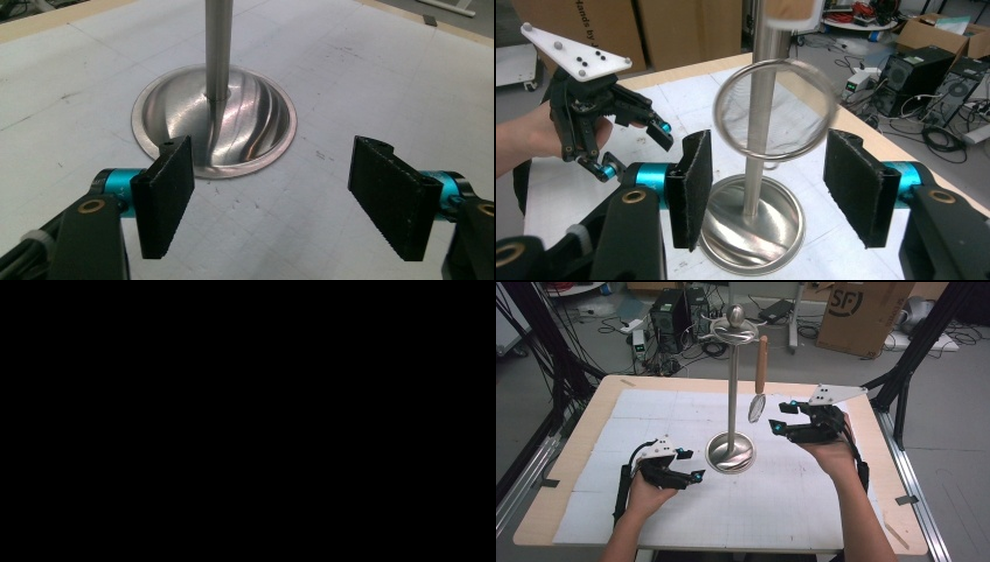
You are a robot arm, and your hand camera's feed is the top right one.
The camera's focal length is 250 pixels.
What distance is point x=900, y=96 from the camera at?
Around 1.54 m.
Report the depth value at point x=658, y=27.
Roughly 1.71 m.
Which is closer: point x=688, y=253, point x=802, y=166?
I'd say point x=688, y=253.
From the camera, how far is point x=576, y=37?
Its depth is about 1.60 m.
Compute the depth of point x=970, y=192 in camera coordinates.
That's 1.25 m.
